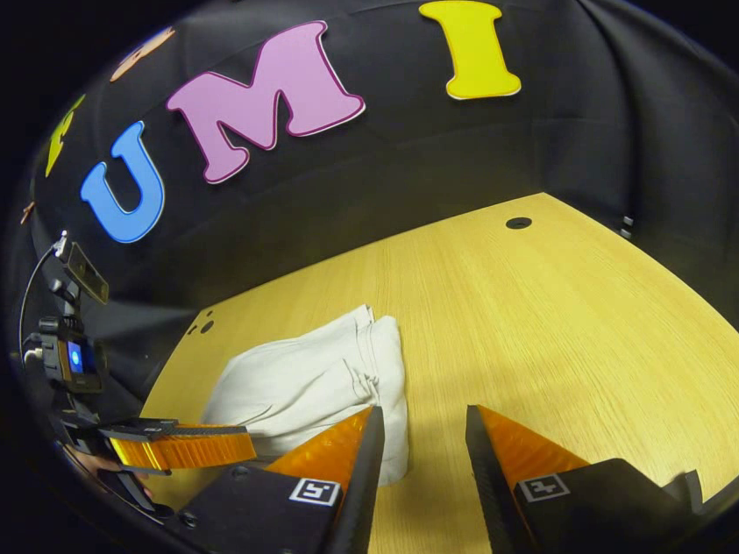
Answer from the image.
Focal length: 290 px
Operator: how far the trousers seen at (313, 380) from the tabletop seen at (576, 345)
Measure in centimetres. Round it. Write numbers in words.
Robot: thirty-five centimetres
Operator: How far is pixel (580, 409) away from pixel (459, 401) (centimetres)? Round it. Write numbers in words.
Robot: fourteen centimetres
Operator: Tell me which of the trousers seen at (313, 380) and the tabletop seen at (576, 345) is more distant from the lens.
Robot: the trousers
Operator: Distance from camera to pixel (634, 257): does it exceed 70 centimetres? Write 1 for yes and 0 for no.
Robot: 0
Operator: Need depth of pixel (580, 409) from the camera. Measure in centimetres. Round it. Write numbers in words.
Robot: nineteen centimetres
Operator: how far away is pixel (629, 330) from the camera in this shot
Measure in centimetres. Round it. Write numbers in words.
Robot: twenty-two centimetres
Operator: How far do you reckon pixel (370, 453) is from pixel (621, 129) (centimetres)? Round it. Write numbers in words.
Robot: eighty-two centimetres
